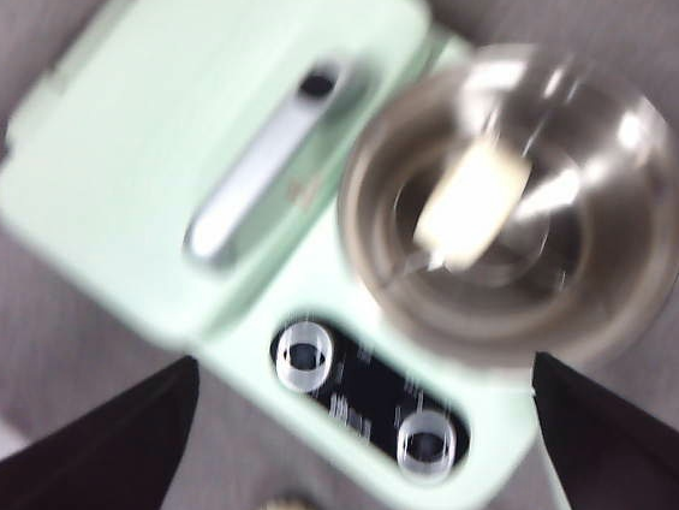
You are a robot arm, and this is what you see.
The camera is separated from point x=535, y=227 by twenty-seven centimetres.
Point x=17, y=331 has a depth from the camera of forty-one centimetres.
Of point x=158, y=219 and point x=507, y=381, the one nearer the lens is point x=507, y=381.
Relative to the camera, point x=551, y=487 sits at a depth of thirty-six centimetres.
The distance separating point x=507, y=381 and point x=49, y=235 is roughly twenty-six centimetres.
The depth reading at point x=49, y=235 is thirty-two centimetres.
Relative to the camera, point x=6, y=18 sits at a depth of forty-three centimetres.
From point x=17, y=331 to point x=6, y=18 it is twenty-four centimetres.
